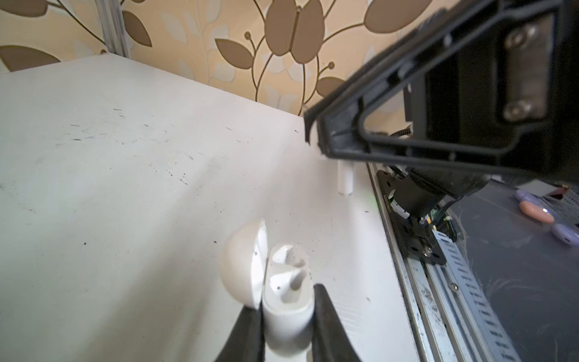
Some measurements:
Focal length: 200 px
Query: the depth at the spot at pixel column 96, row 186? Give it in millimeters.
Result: 251 millimeters
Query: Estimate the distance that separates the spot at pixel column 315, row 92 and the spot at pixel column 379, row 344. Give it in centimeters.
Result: 55.1 centimeters
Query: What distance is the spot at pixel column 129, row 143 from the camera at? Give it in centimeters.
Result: 31.8 centimeters
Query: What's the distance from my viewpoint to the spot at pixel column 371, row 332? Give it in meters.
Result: 0.215 meters
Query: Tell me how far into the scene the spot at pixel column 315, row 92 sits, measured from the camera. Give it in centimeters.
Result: 58.8 centimeters
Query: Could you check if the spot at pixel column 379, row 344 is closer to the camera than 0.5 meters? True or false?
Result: true
